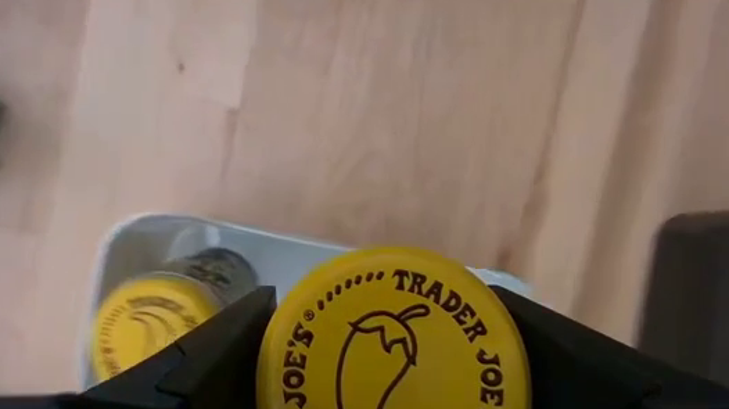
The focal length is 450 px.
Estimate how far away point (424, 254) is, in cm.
8.0
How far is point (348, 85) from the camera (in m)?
0.27
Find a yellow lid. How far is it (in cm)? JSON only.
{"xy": [394, 384], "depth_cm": 7.5}
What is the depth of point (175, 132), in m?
0.26
